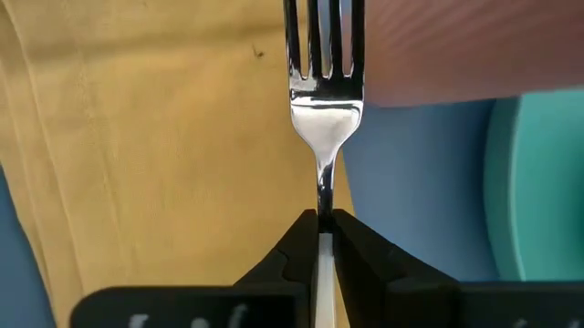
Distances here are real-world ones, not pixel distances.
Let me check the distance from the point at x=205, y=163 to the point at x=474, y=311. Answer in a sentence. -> From the point at x=205, y=163 to the point at x=474, y=311 it is 10 centimeters.
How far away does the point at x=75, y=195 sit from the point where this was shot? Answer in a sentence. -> By my estimate, the point at x=75, y=195 is 11 centimeters from the camera.
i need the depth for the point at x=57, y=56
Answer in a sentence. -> The camera sees the point at x=57, y=56 at a depth of 10 centimeters.
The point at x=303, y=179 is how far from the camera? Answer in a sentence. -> The camera depth at the point at x=303, y=179 is 13 centimeters.
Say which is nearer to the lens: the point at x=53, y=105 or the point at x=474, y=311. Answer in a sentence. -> Of the point at x=474, y=311 and the point at x=53, y=105, the one nearer the lens is the point at x=474, y=311.
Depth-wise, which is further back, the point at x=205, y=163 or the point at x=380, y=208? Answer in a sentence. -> Ranking the point at x=205, y=163 and the point at x=380, y=208 by depth, the farther comes out as the point at x=380, y=208.
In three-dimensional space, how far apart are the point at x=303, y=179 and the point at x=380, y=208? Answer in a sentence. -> The point at x=303, y=179 and the point at x=380, y=208 are 5 centimeters apart.
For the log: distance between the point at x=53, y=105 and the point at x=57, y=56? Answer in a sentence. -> The 3D distance between the point at x=53, y=105 and the point at x=57, y=56 comes to 2 centimeters.
